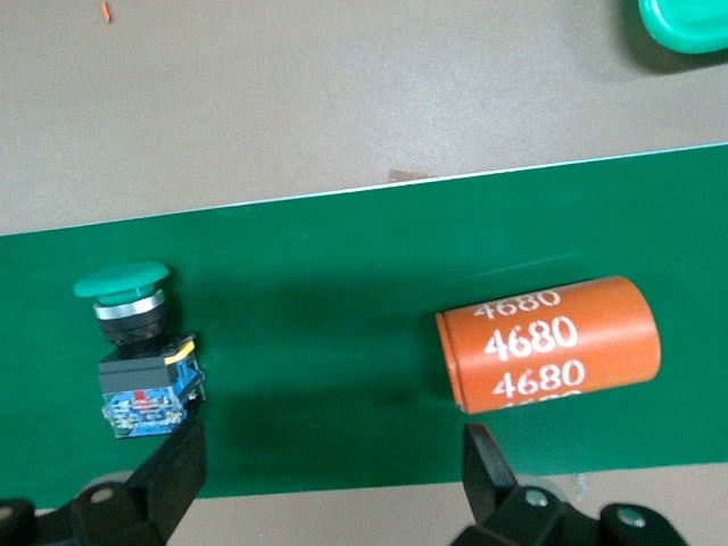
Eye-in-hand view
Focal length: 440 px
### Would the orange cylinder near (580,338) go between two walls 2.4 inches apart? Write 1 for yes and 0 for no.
1

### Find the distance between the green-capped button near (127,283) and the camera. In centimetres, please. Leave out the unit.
19.4

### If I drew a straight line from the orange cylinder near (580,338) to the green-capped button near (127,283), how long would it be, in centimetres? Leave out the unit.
19.3

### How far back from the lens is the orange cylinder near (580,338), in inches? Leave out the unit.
6.8

